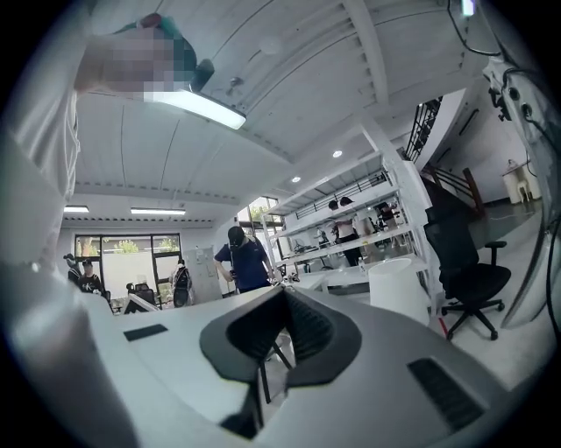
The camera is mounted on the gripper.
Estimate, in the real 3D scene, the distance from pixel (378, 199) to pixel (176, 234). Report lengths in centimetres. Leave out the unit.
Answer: 552.0
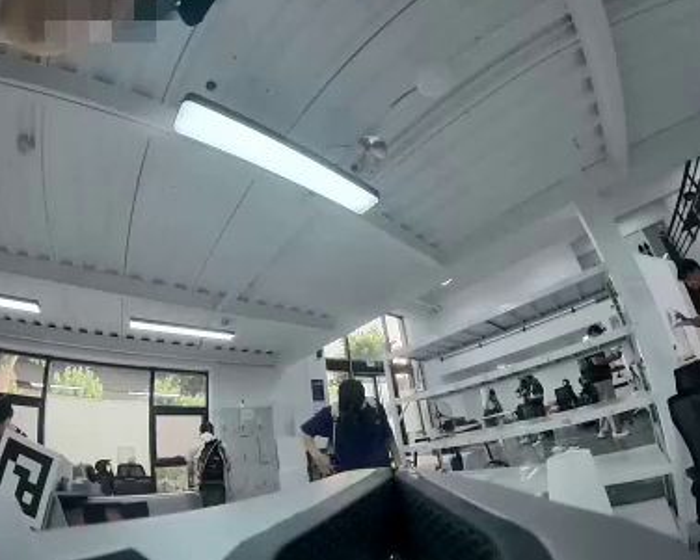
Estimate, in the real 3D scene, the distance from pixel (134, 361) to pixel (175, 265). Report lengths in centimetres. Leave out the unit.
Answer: 272.9
